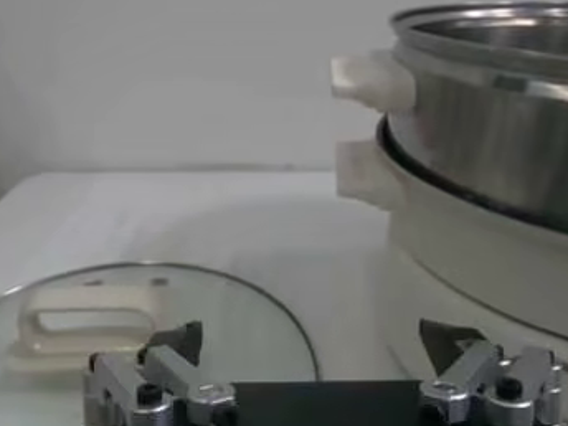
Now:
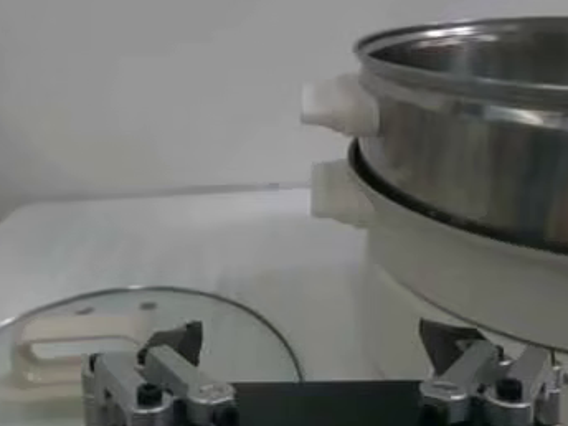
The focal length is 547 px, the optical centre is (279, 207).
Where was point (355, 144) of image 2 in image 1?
[384, 124]
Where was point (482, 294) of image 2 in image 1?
[517, 285]
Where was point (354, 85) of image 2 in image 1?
[388, 59]
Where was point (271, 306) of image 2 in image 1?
[285, 288]
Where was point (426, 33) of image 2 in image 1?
[462, 13]
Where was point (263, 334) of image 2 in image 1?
[276, 316]
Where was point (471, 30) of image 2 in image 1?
[509, 12]
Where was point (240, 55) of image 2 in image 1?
[262, 31]
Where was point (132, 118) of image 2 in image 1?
[149, 90]
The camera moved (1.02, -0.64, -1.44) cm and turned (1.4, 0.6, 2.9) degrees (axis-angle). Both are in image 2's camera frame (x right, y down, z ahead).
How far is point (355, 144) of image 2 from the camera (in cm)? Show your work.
Same point in image 1: (384, 124)
Lens distortion: small
Corrected for the turn = (384, 124) rotated by (-1.4, -0.6, -2.9) degrees = (374, 133)
Parallax in x = 374 - 355 = 19 px
Pixels from centre = 374 - 279 = 95 px
Depth = (focal length · move right - pixels from centre · move ahead) / parallax = (547 · 1.02 - 95 · (-1.44)) / 19 = (557.94 - (-136.8)) / 19 = 694.74 / 19 = 36.6 cm
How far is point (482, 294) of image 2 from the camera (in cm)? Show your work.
Same point in image 1: (517, 285)
Lens distortion: small
Corrected for the turn = (517, 285) rotated by (-1.4, -0.6, -2.9) degrees = (515, 286)
Parallax in x = 515 - 482 = 33 px
Pixels from centre = 515 - 279 = 236 px
Depth = (focal length · move right - pixels from centre · move ahead) / parallax = (547 · 1.02 - 236 · (-1.44)) / 33 = (557.94 - (-339.84)) / 33 = 897.78 / 33 = 27.2 cm
